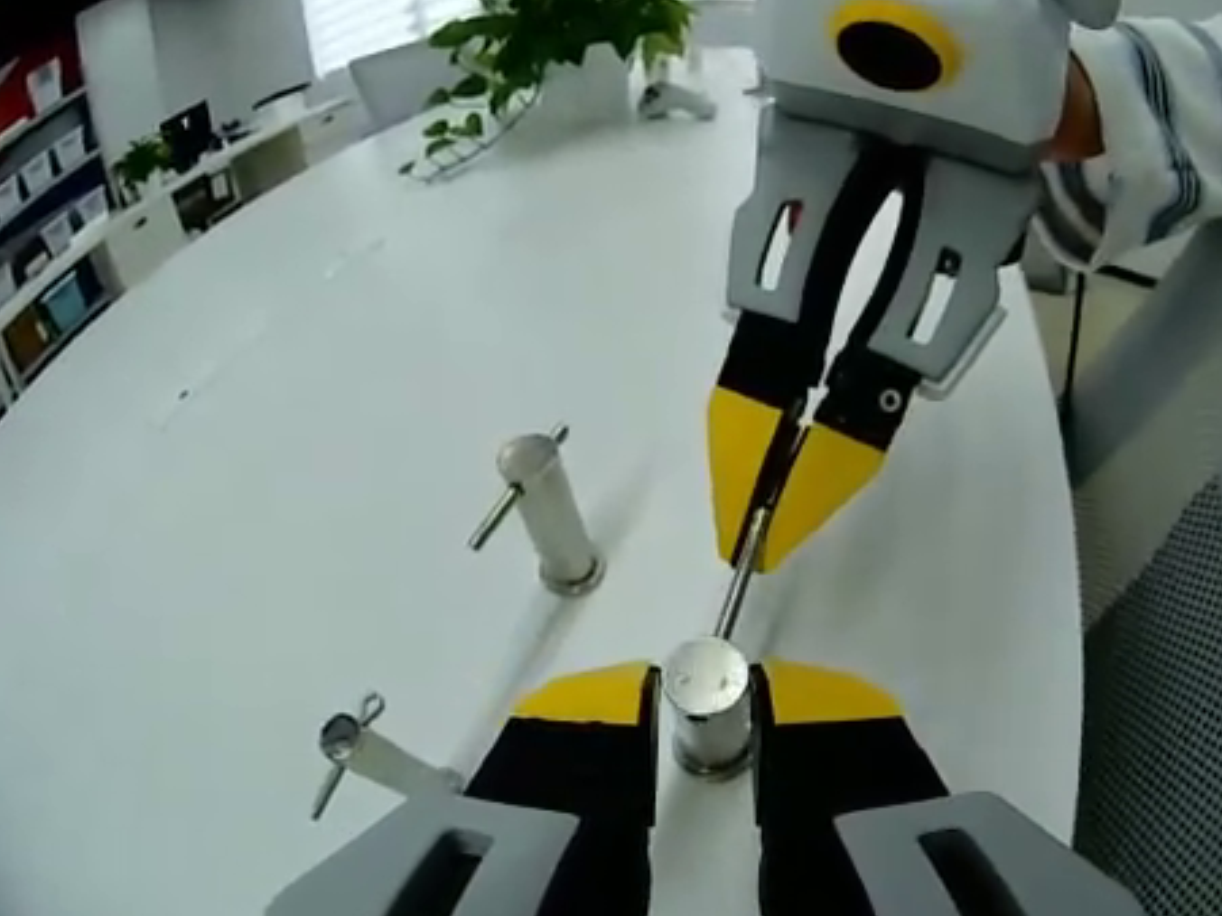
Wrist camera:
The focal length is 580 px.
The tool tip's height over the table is 7 centimetres.
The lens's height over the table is 19 centimetres.
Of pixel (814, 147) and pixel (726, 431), pixel (726, 431) is lower.
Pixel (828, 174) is 14 centimetres above the table.
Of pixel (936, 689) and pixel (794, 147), pixel (936, 689) is lower.
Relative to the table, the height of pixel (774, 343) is 10 centimetres.
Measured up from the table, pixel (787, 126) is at 15 centimetres.
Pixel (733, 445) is 8 centimetres above the table.
